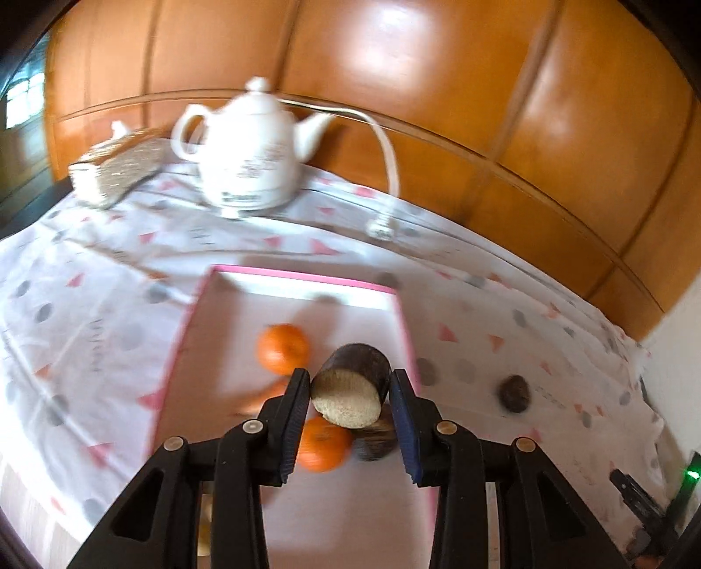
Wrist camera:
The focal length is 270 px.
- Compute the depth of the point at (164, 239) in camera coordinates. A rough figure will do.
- 28 cm.
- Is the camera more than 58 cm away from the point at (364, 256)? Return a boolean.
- False
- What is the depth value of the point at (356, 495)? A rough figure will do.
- 16 cm.
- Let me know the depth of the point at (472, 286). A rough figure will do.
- 34 cm.
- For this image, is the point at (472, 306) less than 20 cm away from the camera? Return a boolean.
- False
